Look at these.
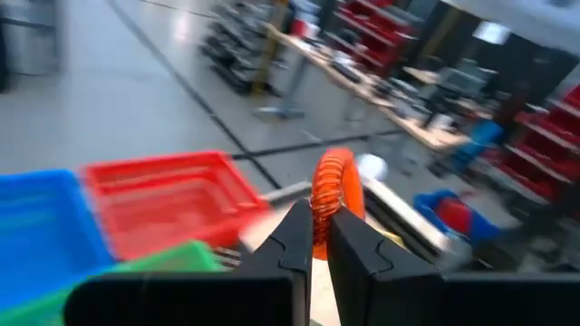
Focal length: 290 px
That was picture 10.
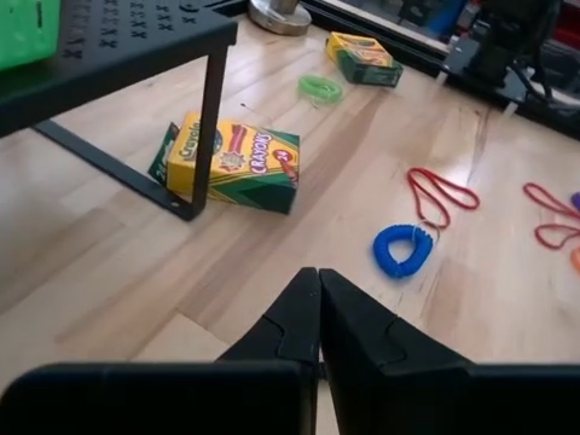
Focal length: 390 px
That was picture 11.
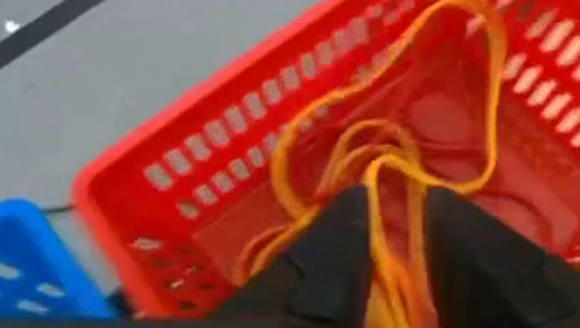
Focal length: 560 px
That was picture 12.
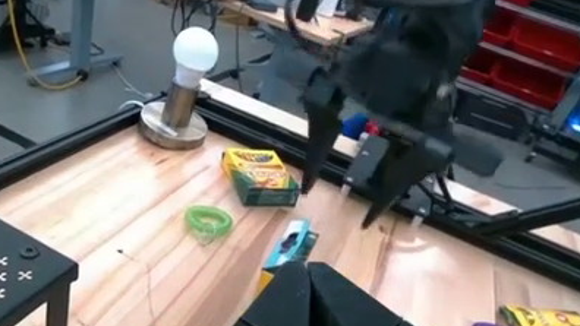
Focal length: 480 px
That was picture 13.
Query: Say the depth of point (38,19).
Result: 9.4 ft
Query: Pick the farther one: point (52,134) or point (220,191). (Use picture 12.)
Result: point (52,134)
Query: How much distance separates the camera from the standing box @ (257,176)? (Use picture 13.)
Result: 2.0 ft
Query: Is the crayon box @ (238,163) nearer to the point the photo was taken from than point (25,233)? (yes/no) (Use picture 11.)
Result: no
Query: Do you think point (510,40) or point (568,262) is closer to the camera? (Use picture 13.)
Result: point (568,262)
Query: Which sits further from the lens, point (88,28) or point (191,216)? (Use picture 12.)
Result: point (88,28)
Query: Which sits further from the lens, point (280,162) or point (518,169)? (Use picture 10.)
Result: point (518,169)
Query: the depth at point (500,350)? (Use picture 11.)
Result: 0.9 ft
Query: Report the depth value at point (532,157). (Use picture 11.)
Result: 1.6 ft
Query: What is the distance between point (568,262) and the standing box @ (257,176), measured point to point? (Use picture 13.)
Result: 1.4 ft
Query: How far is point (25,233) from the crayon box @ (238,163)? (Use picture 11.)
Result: 0.5 ft
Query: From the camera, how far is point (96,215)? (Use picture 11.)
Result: 0.9 ft
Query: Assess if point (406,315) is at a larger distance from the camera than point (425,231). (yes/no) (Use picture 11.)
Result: no
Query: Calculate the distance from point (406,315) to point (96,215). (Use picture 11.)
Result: 0.7 ft
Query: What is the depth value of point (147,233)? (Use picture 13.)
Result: 1.6 ft
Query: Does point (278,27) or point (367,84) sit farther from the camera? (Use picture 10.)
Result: point (278,27)
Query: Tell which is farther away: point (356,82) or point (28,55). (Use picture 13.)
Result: point (28,55)
